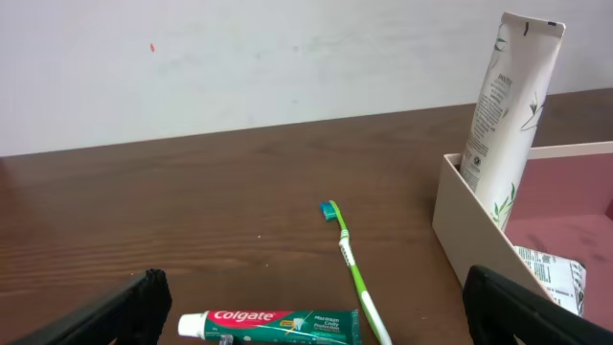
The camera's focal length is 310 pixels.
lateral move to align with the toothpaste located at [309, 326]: 0.1 centimetres right
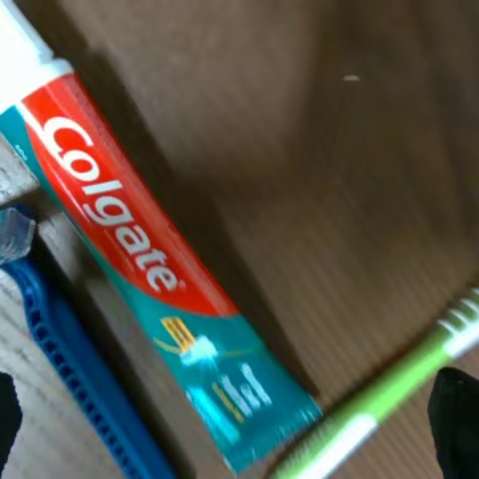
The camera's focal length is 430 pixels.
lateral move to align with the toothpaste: 1.3 centimetres right
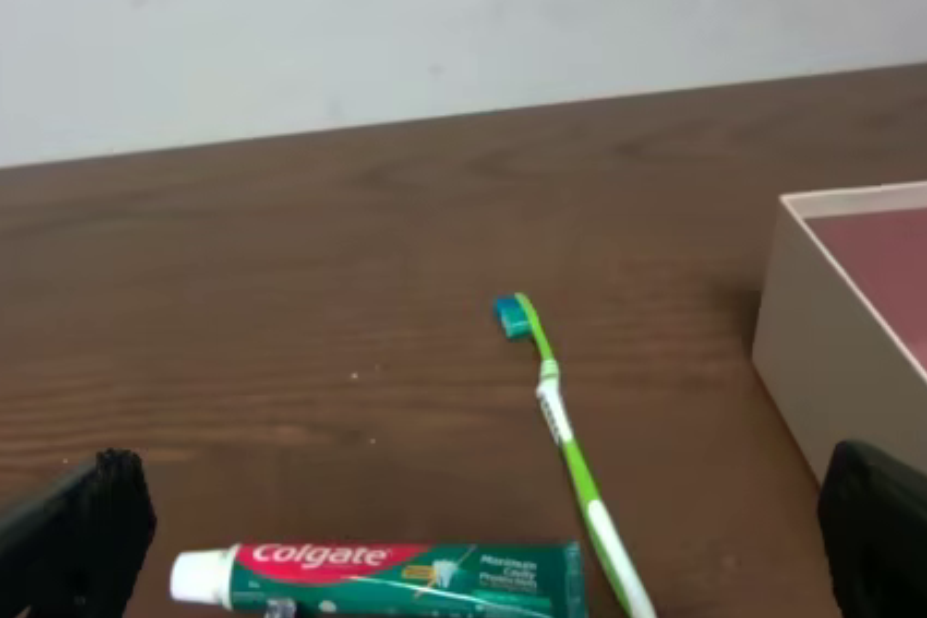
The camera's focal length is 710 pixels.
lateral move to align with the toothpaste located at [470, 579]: 0.1 centimetres right
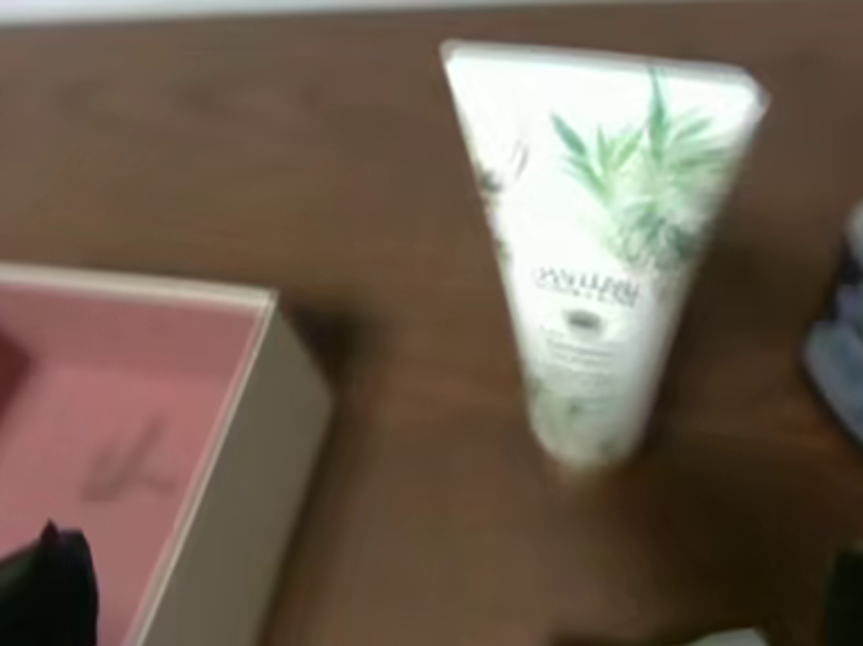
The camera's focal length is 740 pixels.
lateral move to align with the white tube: 3.7 centimetres right
